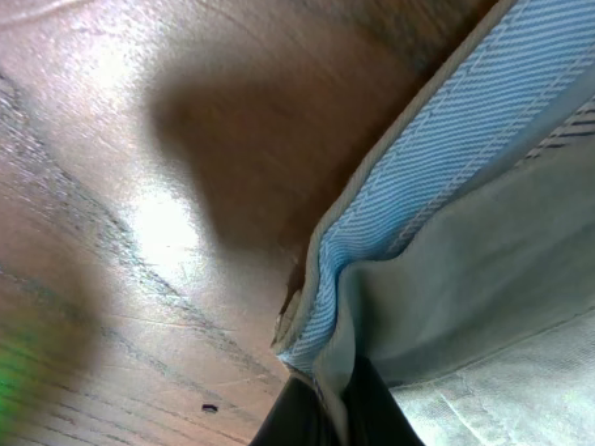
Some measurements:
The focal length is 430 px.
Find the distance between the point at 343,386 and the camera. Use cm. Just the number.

7.5

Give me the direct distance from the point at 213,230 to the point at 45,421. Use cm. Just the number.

7.2

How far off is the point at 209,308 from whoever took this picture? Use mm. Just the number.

85

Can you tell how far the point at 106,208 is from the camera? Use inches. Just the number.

2.8

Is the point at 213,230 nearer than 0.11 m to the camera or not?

yes

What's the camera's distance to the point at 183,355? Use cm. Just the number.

9.3

